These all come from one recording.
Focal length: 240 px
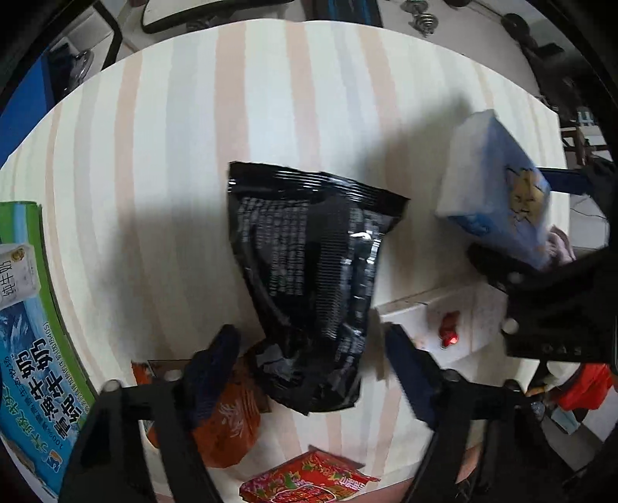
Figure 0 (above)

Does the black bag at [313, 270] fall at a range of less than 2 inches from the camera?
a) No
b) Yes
a)
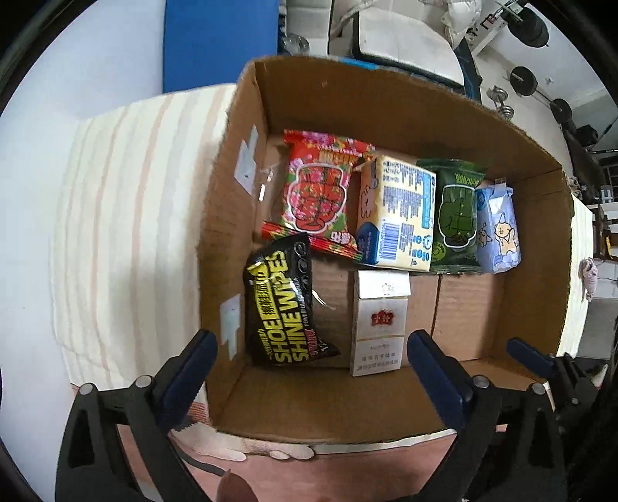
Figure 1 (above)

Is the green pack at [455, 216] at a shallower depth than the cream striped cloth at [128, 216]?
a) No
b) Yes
b)
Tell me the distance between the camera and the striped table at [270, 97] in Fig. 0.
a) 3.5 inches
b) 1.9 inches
a)
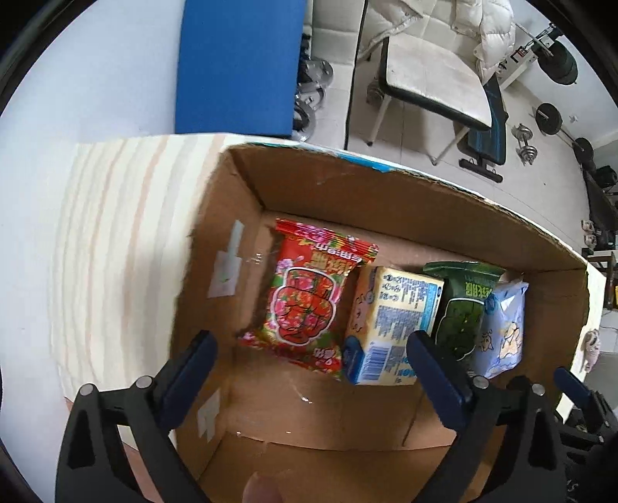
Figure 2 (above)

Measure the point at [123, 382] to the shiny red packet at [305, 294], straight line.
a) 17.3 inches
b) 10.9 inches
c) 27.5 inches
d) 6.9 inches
b)
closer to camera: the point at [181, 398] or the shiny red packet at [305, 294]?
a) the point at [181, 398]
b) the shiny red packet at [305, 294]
a)
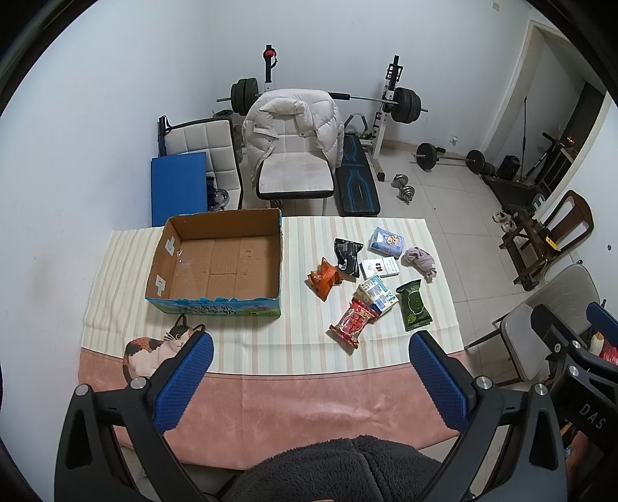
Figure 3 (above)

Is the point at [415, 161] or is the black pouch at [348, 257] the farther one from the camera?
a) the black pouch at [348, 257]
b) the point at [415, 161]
b)
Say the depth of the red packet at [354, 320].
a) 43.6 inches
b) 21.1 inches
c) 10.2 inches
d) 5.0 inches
b)
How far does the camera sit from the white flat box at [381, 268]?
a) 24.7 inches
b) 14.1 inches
a)
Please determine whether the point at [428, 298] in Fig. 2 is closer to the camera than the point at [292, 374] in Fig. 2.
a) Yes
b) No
a)
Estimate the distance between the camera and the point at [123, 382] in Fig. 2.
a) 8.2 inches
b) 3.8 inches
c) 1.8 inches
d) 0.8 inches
a)
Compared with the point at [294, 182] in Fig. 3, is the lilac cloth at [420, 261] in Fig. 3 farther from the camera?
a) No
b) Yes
a)
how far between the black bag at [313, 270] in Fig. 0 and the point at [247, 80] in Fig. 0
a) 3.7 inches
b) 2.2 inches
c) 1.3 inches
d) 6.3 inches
a)
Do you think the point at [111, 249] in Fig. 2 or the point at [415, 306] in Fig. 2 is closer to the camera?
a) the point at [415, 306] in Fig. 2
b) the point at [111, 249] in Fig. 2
a)
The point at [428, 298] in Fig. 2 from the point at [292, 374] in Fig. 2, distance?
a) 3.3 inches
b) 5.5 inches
b)
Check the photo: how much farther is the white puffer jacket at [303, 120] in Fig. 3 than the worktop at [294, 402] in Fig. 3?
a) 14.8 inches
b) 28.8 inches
b)
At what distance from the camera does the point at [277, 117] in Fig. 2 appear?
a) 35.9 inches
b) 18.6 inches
b)
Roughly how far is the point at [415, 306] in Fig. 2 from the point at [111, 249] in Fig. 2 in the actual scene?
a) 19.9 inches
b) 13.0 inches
b)
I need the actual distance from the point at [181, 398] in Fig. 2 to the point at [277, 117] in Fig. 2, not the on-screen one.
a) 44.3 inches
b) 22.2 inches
b)
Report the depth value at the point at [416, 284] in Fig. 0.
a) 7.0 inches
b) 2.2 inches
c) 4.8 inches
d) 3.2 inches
c)
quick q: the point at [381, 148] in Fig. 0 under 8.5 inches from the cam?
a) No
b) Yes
b)
